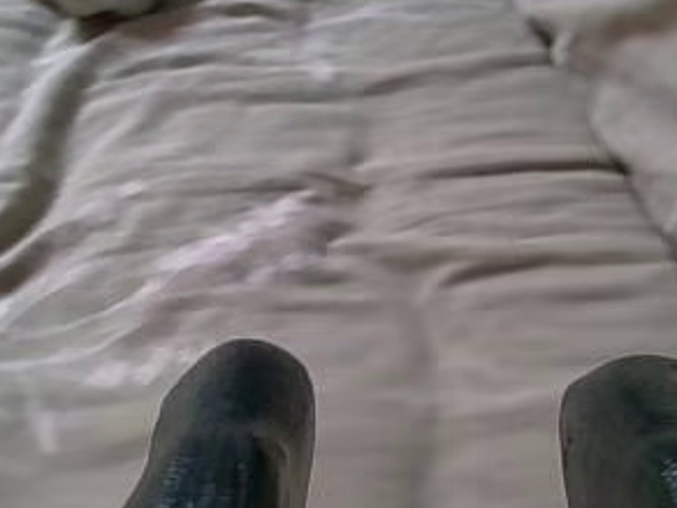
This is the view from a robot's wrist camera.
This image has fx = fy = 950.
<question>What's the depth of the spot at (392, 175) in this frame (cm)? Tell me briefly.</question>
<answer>Maybe 43.1 cm.</answer>
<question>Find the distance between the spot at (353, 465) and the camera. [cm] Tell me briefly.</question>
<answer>31.0 cm from the camera.</answer>
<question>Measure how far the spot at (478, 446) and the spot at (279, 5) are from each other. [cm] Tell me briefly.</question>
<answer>About 30.5 cm.</answer>
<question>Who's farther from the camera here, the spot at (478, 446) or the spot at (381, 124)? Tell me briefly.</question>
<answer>The spot at (381, 124) is more distant.</answer>
